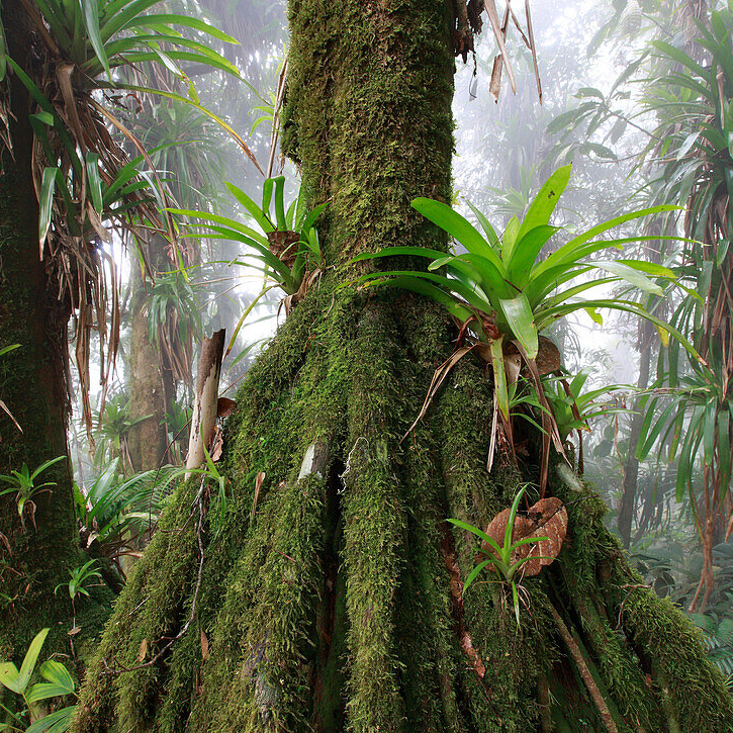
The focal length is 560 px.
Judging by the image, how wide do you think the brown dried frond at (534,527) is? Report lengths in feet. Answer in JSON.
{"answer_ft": 0.5}
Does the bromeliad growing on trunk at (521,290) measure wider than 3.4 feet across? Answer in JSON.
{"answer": false}
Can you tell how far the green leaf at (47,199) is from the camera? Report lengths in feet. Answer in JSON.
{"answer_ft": 6.3}
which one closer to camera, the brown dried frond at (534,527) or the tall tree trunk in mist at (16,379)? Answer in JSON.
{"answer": "brown dried frond"}
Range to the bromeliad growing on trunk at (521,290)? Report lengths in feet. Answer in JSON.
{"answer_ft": 4.3}
